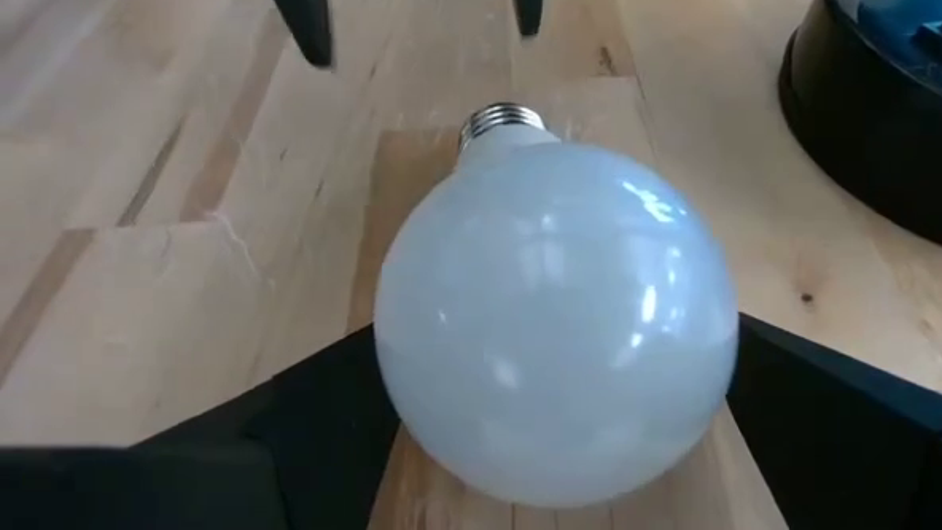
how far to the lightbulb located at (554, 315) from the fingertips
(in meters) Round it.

0.04 meters.

